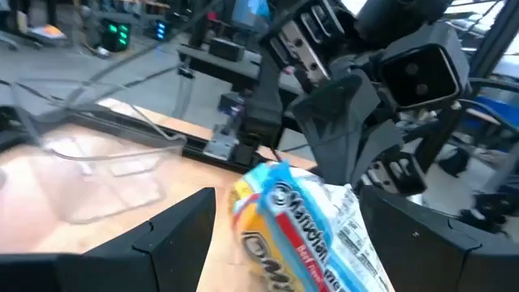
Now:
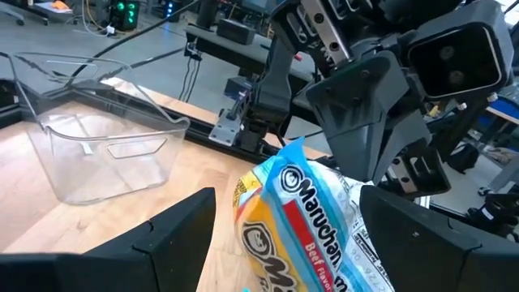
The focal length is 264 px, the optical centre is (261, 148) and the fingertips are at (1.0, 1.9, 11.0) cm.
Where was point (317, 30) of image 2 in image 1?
[297, 52]
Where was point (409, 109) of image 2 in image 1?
[384, 119]
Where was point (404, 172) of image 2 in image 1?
[385, 176]
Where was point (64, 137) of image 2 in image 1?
[65, 158]
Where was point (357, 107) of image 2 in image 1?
[336, 119]
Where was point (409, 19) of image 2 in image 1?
[380, 38]
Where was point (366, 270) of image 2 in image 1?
[350, 261]
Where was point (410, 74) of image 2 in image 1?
[382, 88]
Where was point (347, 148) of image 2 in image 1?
[328, 155]
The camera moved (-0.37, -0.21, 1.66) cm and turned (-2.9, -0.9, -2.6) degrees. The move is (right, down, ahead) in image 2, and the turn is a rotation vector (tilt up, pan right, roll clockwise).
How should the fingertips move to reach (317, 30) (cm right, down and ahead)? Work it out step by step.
Same point in image 1: (297, 52)
Lens distortion: small
With the camera's turn undone = (297, 52) rotated by (2.9, 0.9, 2.6) degrees = (307, 38)
Disparity in x = 307 - 317 = -10 px
Pixels from centre = 307 - 261 = 46 px
Depth = (focal length * move right - pixels from centre * move ahead) / disparity = (264 * (-0.37) - 46 * 1.66) / (-10) = (-97.68 - 76.36) / (-10) = -174.04 / (-10) = 17.4 cm
Right of the camera = (x - centre x) * depth / focal length = (317 - 261) * 17.4 / 264 = 3.7 cm
Down from the camera = (y - centre y) * depth / focal length = (30 - 148) * 17.4 / 264 = -7.8 cm
Offset = (right, down, depth) - fingertips = (3.7, -7.8, 17.4) - (1.0, 1.9, 11.0) = (2.7, -9.7, 6.4) cm
Between the fingers? no
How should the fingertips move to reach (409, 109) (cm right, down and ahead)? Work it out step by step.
Same point in image 1: (384, 119)
Lens distortion: small
With the camera's turn undone = (384, 119) rotated by (2.9, 0.9, 2.6) degrees = (391, 111)
Disparity in x = 391 - 409 = -18 px
Pixels from centre = 391 - 261 = 130 px
Depth = (focal length * move right - pixels from centre * move ahead) / disparity = (264 * (-0.37) - 130 * 1.66) / (-18) = (-97.68 - 215.8) / (-18) = -313.48 / (-18) = 17.4 cm
Right of the camera = (x - centre x) * depth / focal length = (409 - 261) * 17.4 / 264 = 9.8 cm
Down from the camera = (y - centre y) * depth / focal length = (109 - 148) * 17.4 / 264 = -2.6 cm
Offset = (right, down, depth) - fingertips = (9.8, -2.6, 17.4) - (1.0, 1.9, 11.0) = (8.8, -4.5, 6.4) cm
Between the fingers? no
